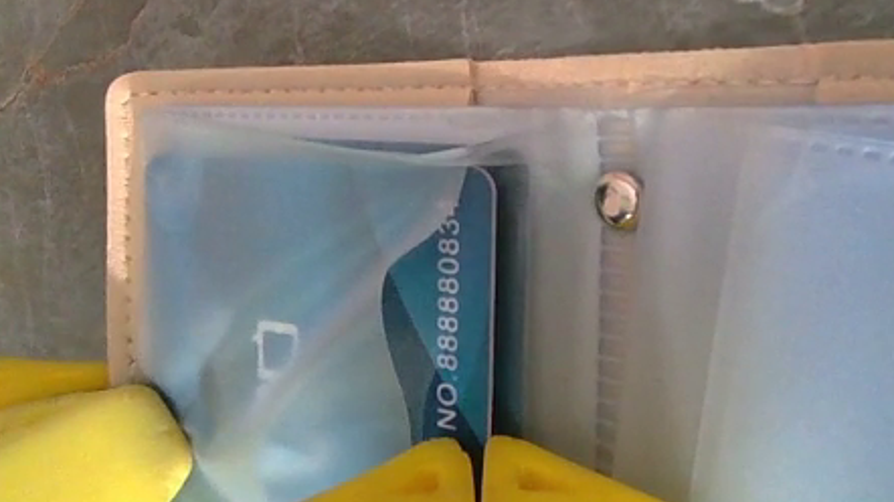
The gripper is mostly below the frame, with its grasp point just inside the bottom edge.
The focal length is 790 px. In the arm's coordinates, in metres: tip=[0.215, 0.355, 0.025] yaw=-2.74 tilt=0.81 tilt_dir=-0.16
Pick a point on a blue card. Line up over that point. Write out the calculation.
Blue card: at (445, 312)
Where the gripper would land: (526, 461)
Offset right in the image ≈ -0.002 m
Offset up in the image ≈ 0.020 m
Image right, in the arm's axes = (cos(yaw), sin(yaw)) = (cos(-2.74), sin(-2.74)) = (-0.920, -0.391)
Image up, in the arm's axes = (-sin(yaw), cos(yaw)) = (0.391, -0.920)
Move = offset right × image right + offset up × image up = -0.002 × (-0.920, -0.391) + 0.020 × (0.391, -0.920) = (0.010, -0.018) m
Goal = tip + move = (0.215, 0.355) + (0.010, -0.018) = (0.225, 0.337) m
Length of the move = √(0.010² + (-0.018)²) = 0.021 m
Already lined up (within 0.02 m)? 0.021 ≥ 0.02, so no
